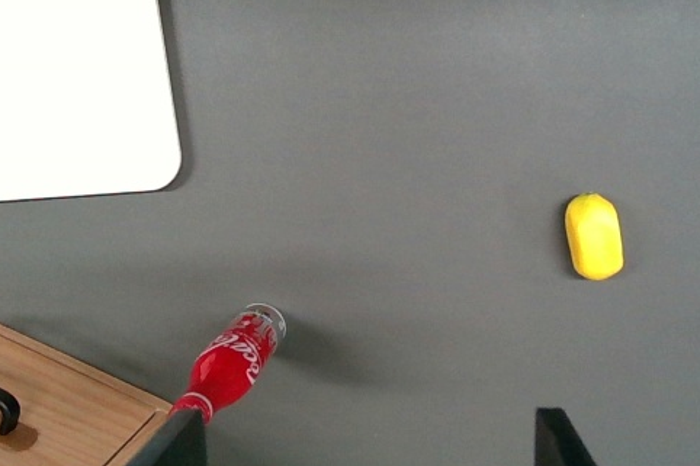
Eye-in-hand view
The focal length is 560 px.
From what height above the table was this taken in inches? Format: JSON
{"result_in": 21.4}

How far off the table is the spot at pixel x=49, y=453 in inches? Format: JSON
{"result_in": 5.0}

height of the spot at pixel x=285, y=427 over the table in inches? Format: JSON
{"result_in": 0.0}

